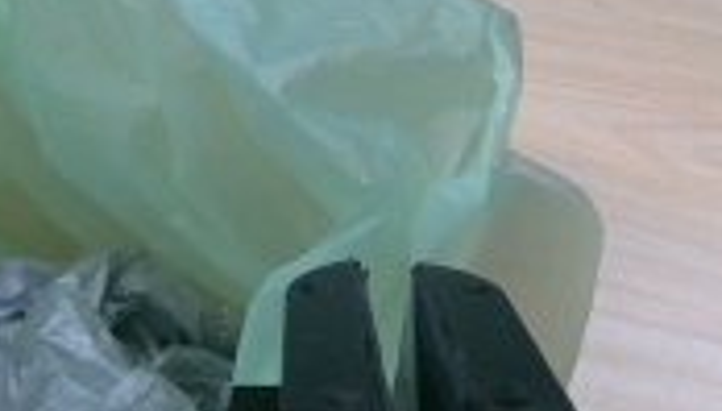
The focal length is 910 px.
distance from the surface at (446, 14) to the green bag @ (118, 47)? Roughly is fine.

7 cm

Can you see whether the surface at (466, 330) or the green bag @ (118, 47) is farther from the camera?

The green bag @ (118, 47)

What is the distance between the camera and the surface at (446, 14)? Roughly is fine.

13 cm

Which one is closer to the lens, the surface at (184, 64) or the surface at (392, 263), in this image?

The surface at (392, 263)

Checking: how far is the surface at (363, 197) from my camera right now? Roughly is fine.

13 cm

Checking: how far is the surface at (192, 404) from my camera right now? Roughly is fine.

16 cm

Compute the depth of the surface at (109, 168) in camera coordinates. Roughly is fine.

18 cm

